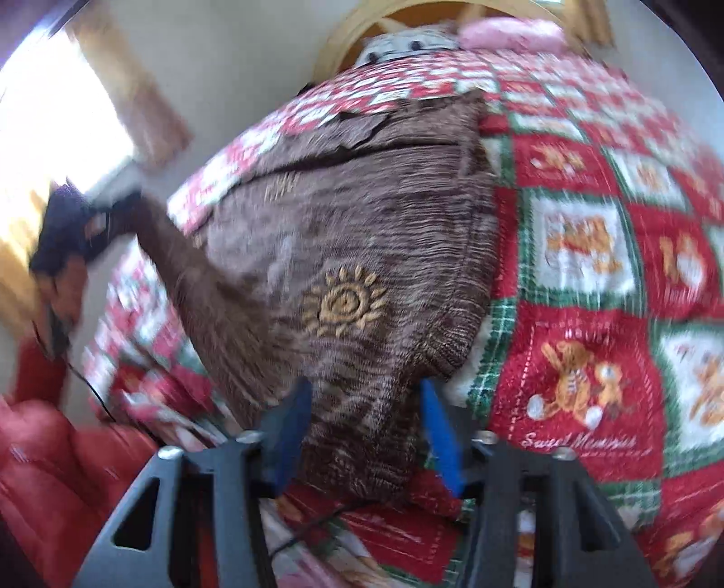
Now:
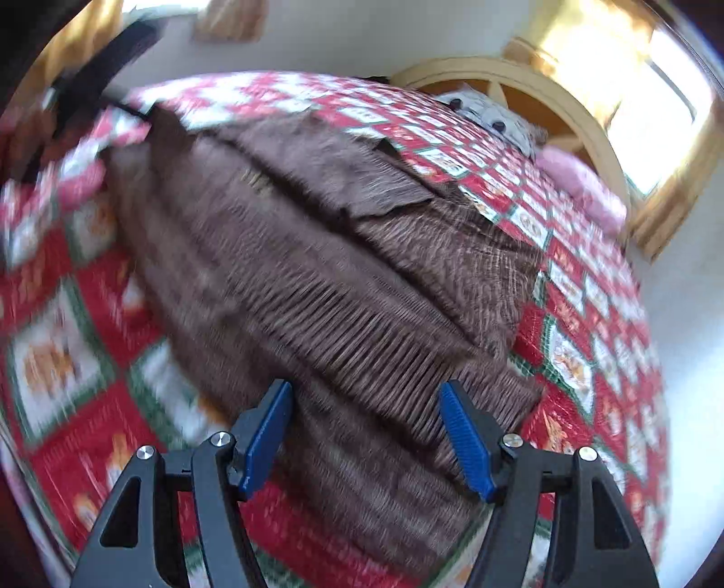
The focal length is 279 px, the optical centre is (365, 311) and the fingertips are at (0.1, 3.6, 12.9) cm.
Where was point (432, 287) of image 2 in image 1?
[410, 139]
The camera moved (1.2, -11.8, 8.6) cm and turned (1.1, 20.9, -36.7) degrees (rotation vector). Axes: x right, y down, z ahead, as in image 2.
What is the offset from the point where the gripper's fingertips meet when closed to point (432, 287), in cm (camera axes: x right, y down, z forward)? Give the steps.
Match in image 1: (410, 139)
Lens distortion: too large to triangulate
Depth by eye ≈ 18.1 cm
Right of the camera ≈ 4.5 cm
Down from the camera ≈ -1.6 cm
Offset = (right, down, depth) − fingertips = (4.5, -1.6, 18.1) − (0.1, 3.6, 12.9) = (4.4, -5.2, 5.2) cm
Would closing now pinch that exact spot? no
